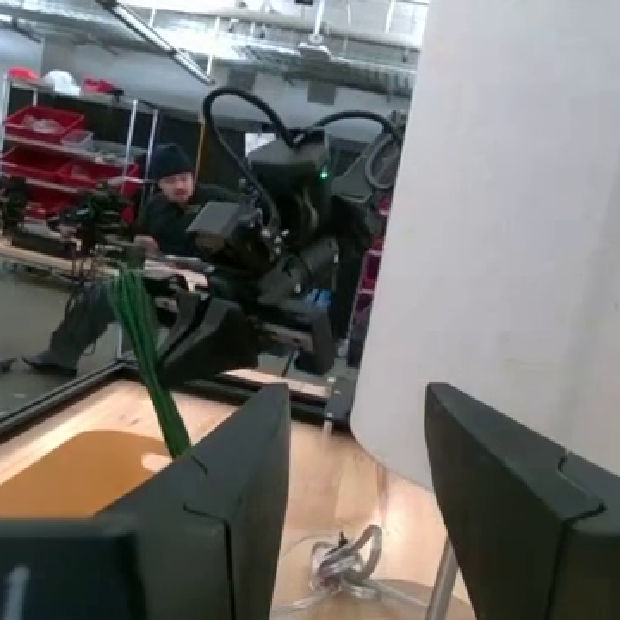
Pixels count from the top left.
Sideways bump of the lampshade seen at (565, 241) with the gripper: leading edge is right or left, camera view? right
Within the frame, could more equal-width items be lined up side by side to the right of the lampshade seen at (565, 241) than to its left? no
